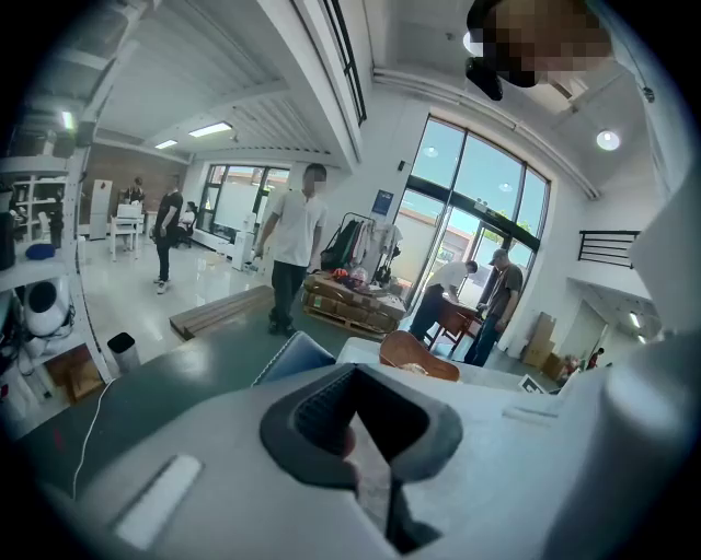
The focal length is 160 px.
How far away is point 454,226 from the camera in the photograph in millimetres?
2923

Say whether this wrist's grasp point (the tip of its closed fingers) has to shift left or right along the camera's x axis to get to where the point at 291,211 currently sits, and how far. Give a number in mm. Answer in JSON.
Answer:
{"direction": "left", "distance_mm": 501}

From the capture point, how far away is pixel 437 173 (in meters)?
2.72

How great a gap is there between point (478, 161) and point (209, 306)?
17.225 ft

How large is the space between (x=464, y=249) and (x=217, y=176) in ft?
21.89

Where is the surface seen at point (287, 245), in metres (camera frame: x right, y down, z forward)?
(-0.529, -0.309, 1.286)

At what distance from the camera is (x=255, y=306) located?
6.425ft

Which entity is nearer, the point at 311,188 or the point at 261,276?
the point at 311,188

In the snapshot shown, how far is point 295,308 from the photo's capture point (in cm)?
203.1

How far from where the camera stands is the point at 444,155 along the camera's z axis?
2.61 metres

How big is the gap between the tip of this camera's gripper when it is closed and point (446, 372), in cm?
47.9

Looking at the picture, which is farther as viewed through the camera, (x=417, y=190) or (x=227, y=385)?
(x=417, y=190)

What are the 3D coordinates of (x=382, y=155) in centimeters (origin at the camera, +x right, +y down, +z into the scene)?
(57.3, -240.6, 264.2)

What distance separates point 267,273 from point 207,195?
3.68 metres

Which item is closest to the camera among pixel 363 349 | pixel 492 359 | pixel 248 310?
pixel 363 349

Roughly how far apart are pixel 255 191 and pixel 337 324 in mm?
3815

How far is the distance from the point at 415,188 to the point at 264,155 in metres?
3.37

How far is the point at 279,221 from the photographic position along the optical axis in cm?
129.2

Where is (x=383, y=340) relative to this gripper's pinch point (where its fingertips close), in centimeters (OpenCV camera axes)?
(9.2, 12.9, 39.2)

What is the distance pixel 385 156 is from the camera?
8.666 ft

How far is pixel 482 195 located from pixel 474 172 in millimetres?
510

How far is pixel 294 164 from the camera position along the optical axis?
9.528ft

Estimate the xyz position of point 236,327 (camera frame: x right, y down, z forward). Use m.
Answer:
(-1.125, 0.431, 1.386)

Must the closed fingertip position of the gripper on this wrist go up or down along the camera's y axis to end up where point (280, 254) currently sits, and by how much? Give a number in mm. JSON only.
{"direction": "up", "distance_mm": 294}

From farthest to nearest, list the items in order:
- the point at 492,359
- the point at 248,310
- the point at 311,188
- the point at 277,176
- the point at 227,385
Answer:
the point at 277,176, the point at 492,359, the point at 248,310, the point at 311,188, the point at 227,385

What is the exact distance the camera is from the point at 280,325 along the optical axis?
151.8 cm
